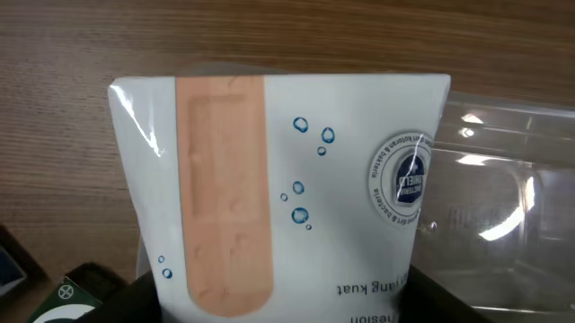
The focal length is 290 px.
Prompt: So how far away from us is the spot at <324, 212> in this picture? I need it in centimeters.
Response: 7.0 centimeters

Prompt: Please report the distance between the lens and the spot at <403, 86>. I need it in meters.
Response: 0.072 meters

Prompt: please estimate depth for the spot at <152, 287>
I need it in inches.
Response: 2.7 inches

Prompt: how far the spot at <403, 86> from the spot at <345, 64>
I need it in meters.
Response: 0.149 meters

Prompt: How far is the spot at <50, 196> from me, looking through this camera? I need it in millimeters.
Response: 195 millimeters

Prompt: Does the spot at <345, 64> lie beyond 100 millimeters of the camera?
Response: yes

